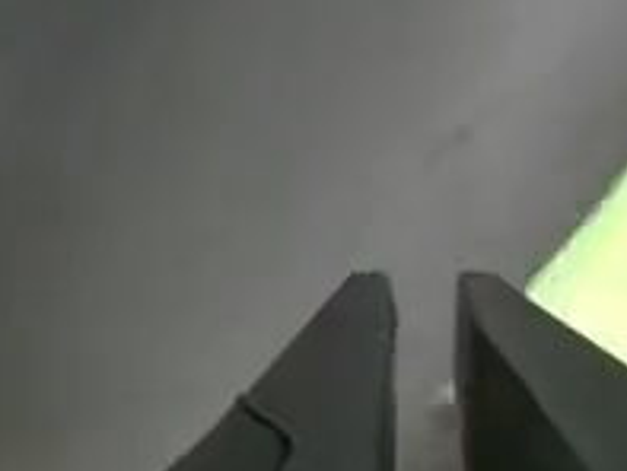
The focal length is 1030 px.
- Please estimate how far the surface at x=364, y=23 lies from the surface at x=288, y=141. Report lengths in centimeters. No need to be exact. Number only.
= 3
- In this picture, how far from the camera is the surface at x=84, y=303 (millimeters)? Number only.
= 190
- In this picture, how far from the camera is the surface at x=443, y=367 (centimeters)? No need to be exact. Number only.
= 19
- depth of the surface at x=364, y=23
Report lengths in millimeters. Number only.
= 211
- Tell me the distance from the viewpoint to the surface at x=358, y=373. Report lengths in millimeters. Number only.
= 81
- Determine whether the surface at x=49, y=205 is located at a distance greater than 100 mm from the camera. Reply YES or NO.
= YES
